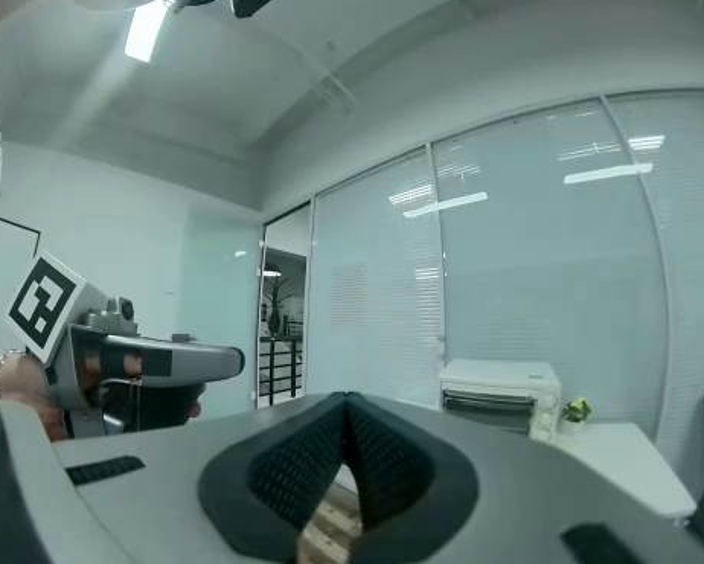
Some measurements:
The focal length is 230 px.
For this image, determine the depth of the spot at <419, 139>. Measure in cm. 132.5
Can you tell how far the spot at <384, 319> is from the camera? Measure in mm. 1342
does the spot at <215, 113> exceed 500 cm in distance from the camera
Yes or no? No.
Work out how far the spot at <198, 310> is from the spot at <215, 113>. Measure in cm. 223.0
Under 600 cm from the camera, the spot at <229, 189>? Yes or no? Yes.
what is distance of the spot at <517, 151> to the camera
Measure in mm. 949
